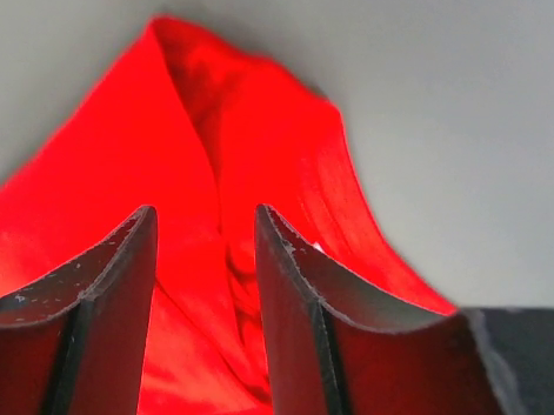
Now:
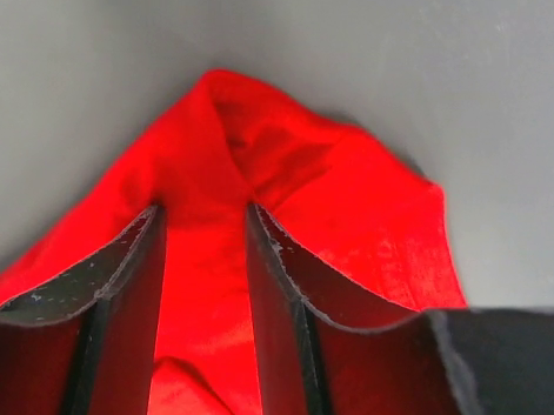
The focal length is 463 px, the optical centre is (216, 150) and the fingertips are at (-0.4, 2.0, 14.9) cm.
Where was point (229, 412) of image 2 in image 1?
[182, 315]
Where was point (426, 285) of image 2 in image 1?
[337, 196]
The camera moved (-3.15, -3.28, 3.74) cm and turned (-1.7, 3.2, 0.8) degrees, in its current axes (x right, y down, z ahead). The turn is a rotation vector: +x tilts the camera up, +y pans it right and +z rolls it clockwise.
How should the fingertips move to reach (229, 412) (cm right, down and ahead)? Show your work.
Same point in image 1: (182, 315)
Lens distortion: small
With the camera's turn undone = (182, 315) rotated by (1.7, -3.2, -0.8) degrees = (159, 301)
Disparity in y = 301 - 412 = -111 px
Pixels from centre = 301 - 150 = 151 px
Depth = (focal length × move down - pixels from centre × move ahead) / disparity = (463 × (-3.28) - 151 × 3.74) / (-111) = (-1518.64 - 564.74) / (-111) = -2083.38 / (-111) = 18.8 cm
Right of the camera = (x - centre x) × depth / focal length = (229 - 216) × 18.8 / 463 = 0.5 cm
Down from the camera = (y - centre y) × depth / focal length = (412 - 150) × 18.8 / 463 = 10.6 cm
From the fingertips = (right, down, depth) - fingertips = (0.5, 10.6, 18.8) - (-0.4, 2.0, 14.9) = (0.9, 8.6, 3.9) cm
Between the fingers? no
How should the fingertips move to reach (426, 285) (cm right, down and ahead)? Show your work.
Same point in image 1: (337, 196)
Lens distortion: small
With the camera's turn undone = (337, 196) rotated by (1.7, -3.2, -0.8) degrees = (310, 180)
Disparity in x = 310 - 426 = -116 px
Pixels from centre = 310 - 216 = 94 px
Depth = (focal length × move right - pixels from centre × move ahead) / disparity = (463 × (-3.15) - 94 × 3.74) / (-116) = (-1458.45 - 351.56) / (-116) = -1810.01 / (-116) = 15.6 cm
Right of the camera = (x - centre x) × depth / focal length = (426 - 216) × 15.6 / 463 = 7.1 cm
Down from the camera = (y - centre y) × depth / focal length = (285 - 150) × 15.6 / 463 = 4.5 cm
From the fingertips = (right, down, depth) - fingertips = (7.1, 4.5, 15.6) - (-0.4, 2.0, 14.9) = (7.5, 2.5, 0.7) cm
Between the fingers? no
